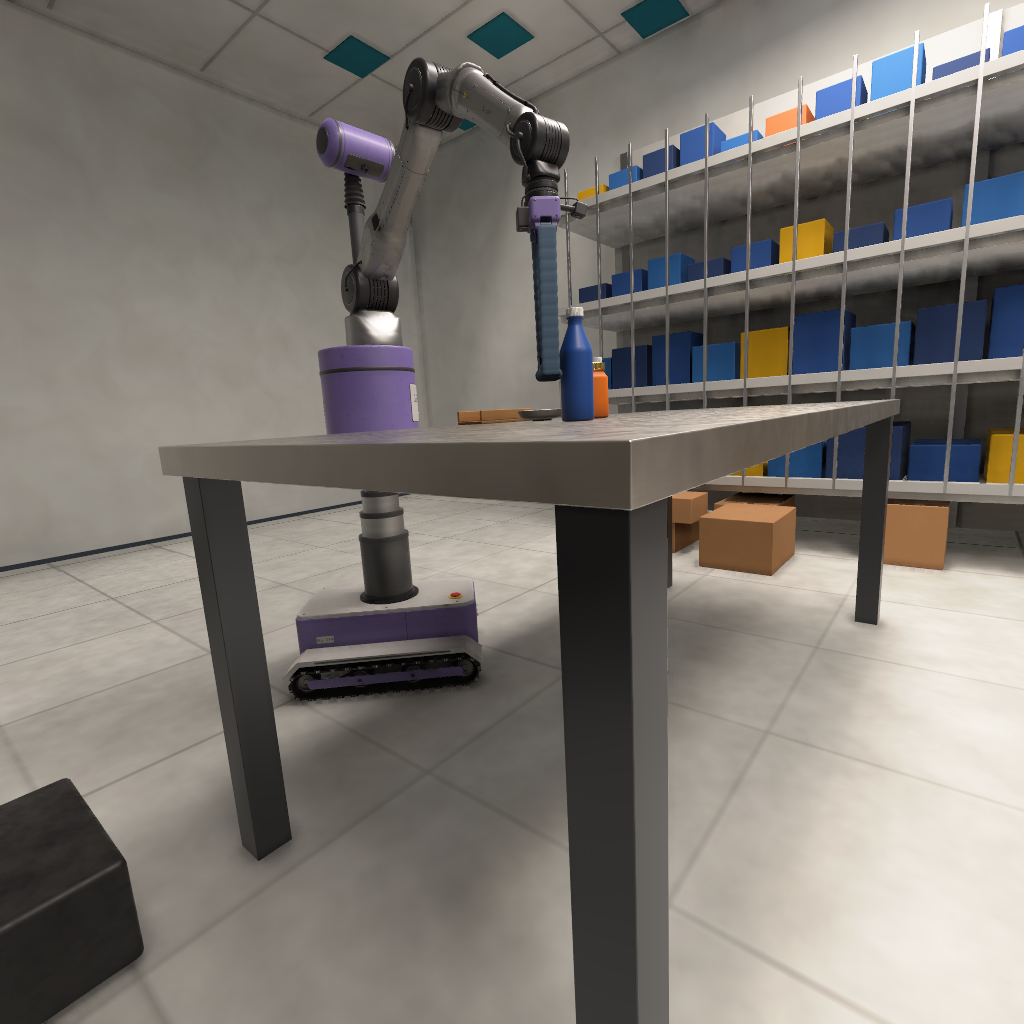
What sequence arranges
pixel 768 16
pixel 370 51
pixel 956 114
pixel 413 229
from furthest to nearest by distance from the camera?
pixel 413 229 → pixel 370 51 → pixel 768 16 → pixel 956 114

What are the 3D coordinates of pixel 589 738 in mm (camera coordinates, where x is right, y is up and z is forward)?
(68, -198, 476)

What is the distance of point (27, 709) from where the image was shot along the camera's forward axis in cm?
169.6

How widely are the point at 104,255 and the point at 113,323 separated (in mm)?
476

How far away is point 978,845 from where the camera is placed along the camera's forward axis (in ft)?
3.268

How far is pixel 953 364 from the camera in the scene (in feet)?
7.797

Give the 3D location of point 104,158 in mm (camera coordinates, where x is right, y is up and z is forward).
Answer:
(-2938, 2549, 3927)

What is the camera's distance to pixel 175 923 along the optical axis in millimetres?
928

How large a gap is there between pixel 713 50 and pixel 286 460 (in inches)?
193.28

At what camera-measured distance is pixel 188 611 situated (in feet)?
8.323

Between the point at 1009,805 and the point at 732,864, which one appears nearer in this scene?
the point at 732,864

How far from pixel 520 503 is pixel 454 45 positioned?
3.626 m

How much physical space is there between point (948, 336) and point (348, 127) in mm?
2768

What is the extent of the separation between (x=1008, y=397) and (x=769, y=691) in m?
2.546

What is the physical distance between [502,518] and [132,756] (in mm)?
3155

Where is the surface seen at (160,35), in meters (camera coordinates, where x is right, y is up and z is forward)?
(-2.497, 3.385, 3.868)

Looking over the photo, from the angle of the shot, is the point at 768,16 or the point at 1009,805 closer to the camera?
the point at 1009,805

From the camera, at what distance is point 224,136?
4.531 meters

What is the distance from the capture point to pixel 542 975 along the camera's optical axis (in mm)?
809

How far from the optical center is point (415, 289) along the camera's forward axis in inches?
243.57

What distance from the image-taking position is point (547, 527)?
3945 millimetres

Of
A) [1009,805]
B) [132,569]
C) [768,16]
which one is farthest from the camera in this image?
[768,16]

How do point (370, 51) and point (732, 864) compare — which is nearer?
point (732, 864)
